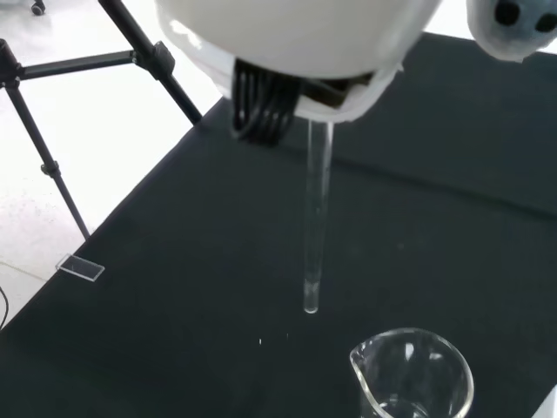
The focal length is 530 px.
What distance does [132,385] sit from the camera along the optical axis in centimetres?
44.0

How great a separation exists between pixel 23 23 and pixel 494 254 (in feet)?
8.69

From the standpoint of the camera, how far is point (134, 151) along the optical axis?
1.79 m

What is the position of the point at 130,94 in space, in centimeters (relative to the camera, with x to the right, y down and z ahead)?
(-57.2, -43.8, 202.9)

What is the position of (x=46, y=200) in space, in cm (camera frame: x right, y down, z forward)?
(-76.3, -3.0, 174.8)

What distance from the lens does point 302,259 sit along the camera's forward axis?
523mm

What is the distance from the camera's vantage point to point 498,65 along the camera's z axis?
748 millimetres

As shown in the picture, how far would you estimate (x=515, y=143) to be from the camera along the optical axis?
62.9 cm

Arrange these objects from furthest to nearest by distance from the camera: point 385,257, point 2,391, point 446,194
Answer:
point 446,194, point 385,257, point 2,391

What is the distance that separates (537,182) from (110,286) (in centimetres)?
45.9

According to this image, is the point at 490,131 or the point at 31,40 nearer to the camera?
the point at 490,131

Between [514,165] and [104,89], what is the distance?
1.78 meters

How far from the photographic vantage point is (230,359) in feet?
1.48

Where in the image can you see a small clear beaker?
(413, 375)

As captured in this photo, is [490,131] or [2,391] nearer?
[2,391]

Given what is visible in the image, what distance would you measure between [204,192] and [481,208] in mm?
298

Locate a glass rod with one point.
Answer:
(316, 213)

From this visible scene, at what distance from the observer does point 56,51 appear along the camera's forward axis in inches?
91.95

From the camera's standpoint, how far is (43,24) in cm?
252.5
